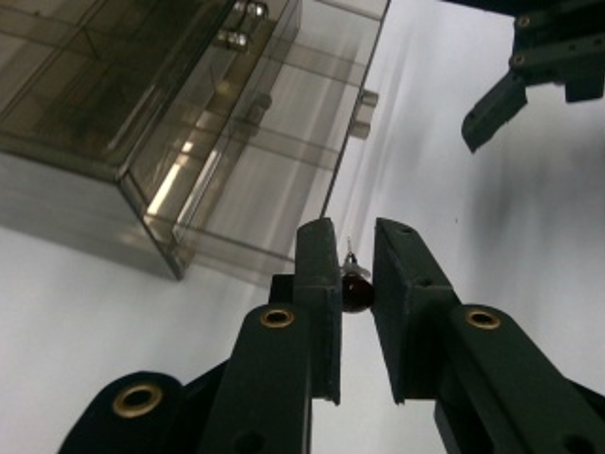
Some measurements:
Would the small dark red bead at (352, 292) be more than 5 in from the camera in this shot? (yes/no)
no
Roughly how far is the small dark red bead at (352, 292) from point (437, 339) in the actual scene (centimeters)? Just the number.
2.7
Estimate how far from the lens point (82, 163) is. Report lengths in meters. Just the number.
0.149
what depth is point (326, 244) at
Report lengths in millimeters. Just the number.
96
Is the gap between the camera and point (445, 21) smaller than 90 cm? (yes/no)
yes
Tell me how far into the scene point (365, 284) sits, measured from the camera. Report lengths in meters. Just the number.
0.100
